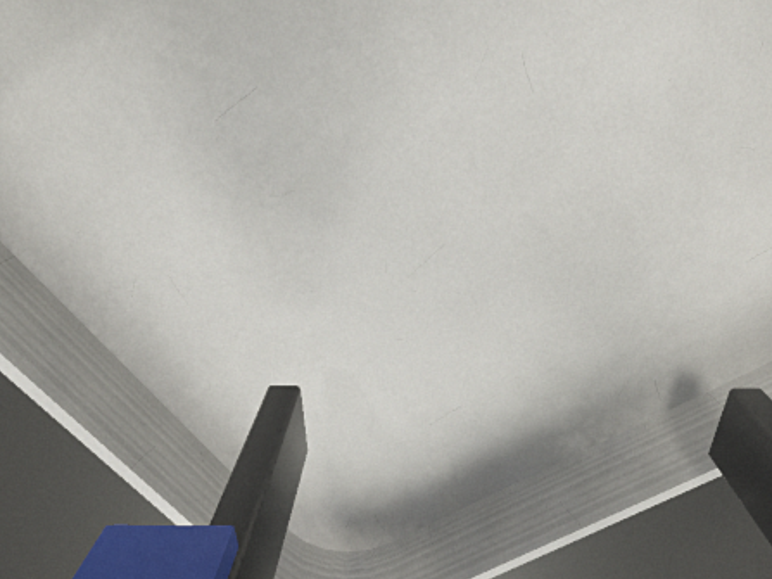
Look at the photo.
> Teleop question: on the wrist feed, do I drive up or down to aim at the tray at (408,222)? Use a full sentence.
In the gripper's camera frame, the direction toward the tray is up.
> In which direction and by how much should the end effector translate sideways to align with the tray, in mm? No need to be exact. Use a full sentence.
Laterally, the tray lies away from the gripper tips by 21 millimetres to the left.
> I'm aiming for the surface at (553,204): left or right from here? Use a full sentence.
The surface at (553,204) lies to the gripper's right.
